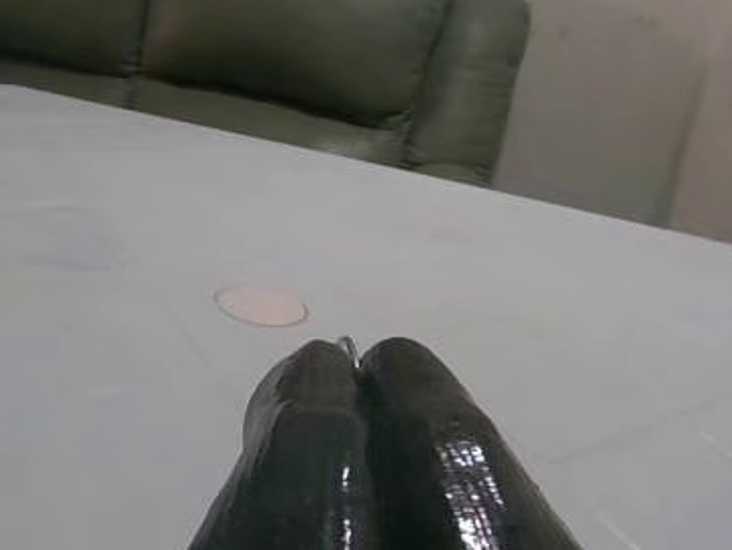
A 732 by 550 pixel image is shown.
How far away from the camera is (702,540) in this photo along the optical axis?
1.016ft

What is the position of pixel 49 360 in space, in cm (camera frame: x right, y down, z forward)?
(-12.6, 3.4, 31.5)

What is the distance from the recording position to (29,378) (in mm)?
301

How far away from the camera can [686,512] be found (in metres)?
0.325

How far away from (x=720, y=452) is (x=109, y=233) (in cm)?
33.4

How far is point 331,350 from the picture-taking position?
0.334 ft

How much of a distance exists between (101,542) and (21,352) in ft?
0.388

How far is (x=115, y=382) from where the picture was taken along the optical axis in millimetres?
312

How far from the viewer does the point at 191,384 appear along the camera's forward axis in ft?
1.065

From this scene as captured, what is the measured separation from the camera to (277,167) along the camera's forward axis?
0.709 m

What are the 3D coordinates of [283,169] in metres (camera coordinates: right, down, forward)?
(-0.072, -0.090, 0.706)

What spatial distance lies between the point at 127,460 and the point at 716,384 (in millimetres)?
330

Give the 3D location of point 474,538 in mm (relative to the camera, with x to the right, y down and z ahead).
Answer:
(8, 20, 64)

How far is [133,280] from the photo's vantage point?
1.341ft

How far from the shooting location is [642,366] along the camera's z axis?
45.9 centimetres

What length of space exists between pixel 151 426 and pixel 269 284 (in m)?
0.164

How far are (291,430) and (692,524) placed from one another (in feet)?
0.955
